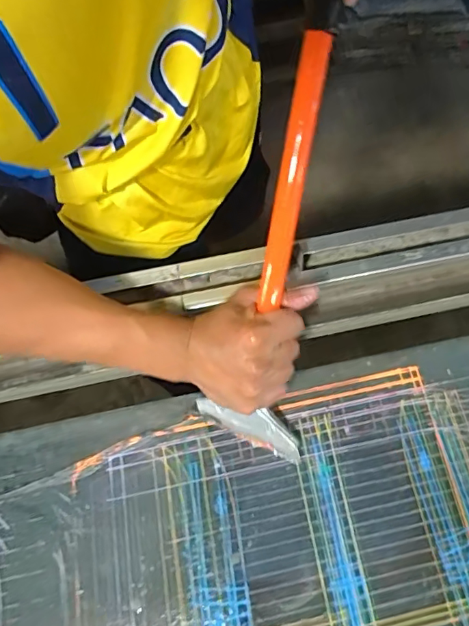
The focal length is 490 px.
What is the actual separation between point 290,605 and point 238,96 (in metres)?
0.49

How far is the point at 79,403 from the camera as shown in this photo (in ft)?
4.26

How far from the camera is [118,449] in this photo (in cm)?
45.5

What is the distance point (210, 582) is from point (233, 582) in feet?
0.06

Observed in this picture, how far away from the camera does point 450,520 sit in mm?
408

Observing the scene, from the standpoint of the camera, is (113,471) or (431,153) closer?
(113,471)

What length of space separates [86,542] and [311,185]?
1233 mm

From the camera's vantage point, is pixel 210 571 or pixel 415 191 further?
pixel 415 191

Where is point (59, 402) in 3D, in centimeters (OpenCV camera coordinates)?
(-43.2, 22.0, 128.6)

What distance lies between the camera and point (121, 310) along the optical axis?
16.07 inches

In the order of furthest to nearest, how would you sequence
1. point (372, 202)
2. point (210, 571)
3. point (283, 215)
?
1. point (372, 202)
2. point (210, 571)
3. point (283, 215)

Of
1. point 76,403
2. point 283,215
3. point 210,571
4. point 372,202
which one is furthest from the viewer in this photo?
point 372,202

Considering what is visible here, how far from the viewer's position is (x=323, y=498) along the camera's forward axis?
0.42 m

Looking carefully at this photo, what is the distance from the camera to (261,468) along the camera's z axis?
0.44 meters

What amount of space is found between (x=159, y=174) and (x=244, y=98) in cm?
13.5

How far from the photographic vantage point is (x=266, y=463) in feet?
1.45

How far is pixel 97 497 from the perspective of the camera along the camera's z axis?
44.6cm

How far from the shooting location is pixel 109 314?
1.320 ft

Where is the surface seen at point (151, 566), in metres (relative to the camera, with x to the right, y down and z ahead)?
(-0.067, 0.209, 0.425)

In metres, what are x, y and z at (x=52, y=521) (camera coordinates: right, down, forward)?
(-0.152, 0.176, 0.444)

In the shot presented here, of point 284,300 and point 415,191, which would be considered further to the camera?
point 415,191

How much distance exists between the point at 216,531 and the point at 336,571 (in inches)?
4.08

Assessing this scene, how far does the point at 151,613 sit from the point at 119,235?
358 mm
